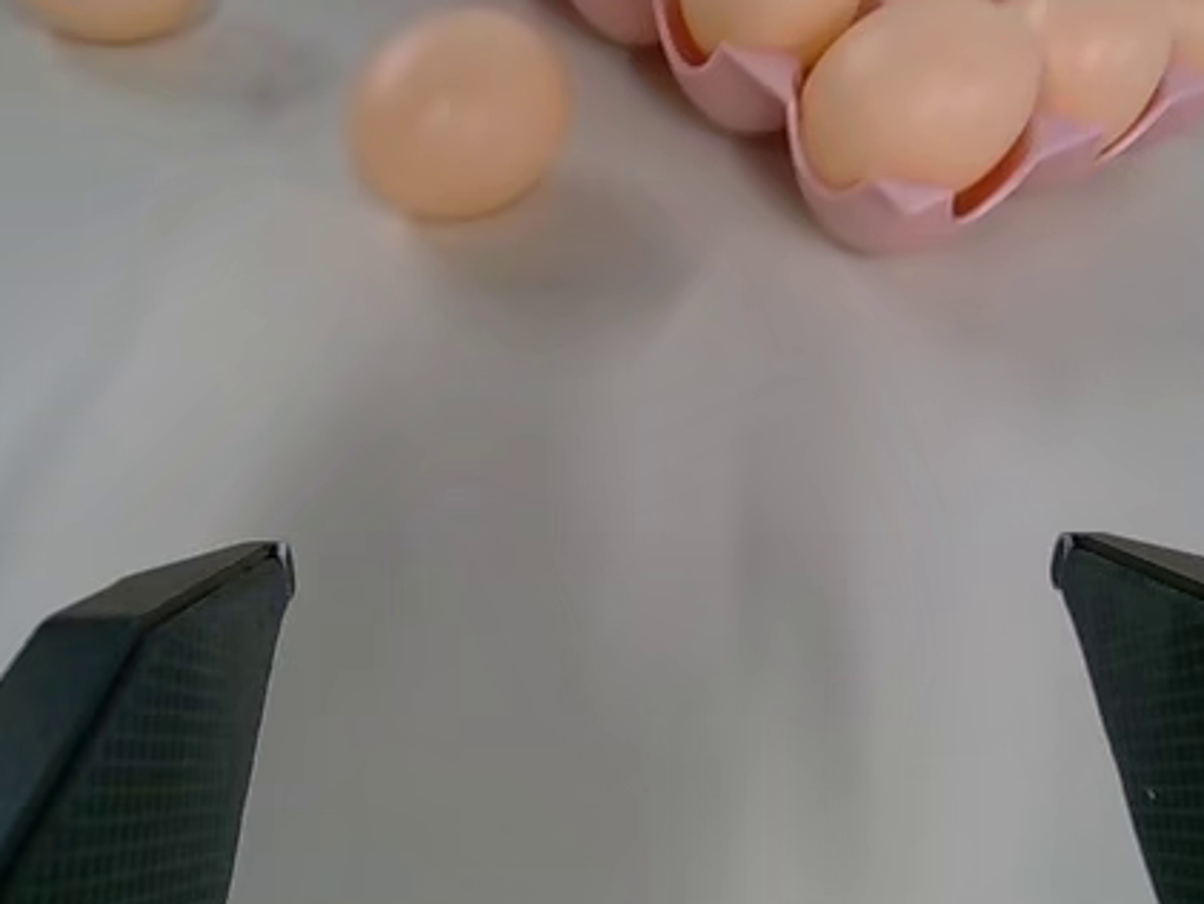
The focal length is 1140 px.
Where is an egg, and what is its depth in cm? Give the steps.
Position in the image: (459, 107)
Edges: (347, 114), (570, 114)
Apparent size = 570 − 347 = 223 px
Actual size ≈ 4.5 cm
Distance from the camera = focal length × actual size / apparent size = 1140 × 4.5 / 223 = 23.0 cm
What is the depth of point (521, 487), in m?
0.198
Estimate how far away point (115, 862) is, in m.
0.066
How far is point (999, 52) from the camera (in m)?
0.217
